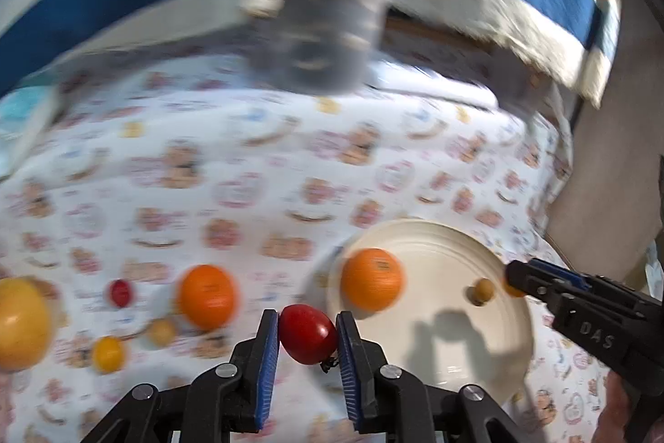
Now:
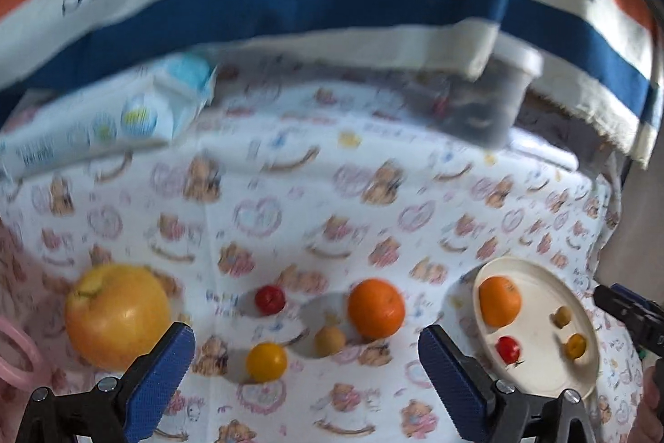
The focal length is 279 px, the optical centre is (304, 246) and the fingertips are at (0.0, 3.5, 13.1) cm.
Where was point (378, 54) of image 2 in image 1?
[193, 21]
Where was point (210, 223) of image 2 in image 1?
[55, 233]
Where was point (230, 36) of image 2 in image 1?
[43, 60]
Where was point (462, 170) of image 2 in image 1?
[279, 128]
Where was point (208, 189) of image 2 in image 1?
[42, 206]
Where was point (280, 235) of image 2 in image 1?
[108, 233]
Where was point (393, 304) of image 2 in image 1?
[218, 292]
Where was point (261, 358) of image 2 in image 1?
[102, 351]
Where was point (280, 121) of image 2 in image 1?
[91, 125]
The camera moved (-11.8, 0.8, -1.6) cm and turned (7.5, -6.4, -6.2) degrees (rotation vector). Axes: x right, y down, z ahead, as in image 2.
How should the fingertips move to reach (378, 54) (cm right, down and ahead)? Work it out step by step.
Match in image 1: (193, 21)
Lens distortion: too large to triangulate
Depth by eye: about 19.9 cm
Right of the camera: about 6.6 cm
Down from the camera: about -17.0 cm
From the fingertips = (right, down, depth) - fingertips = (6.6, -17.0, 19.9) - (0.0, 3.5, 13.1) = (6.6, -20.5, 6.8) cm
Between the fingers? no
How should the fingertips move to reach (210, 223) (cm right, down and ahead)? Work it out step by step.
Match in image 1: (55, 233)
Lens distortion: too large to triangulate
Depth by eye: about 20.2 cm
Right of the camera: about -7.1 cm
Down from the camera: about -1.8 cm
From the fingertips = (right, down, depth) - fingertips = (-7.1, -1.8, 20.2) - (0.0, 3.5, 13.1) = (-7.1, -5.3, 7.1) cm
Between the fingers? no
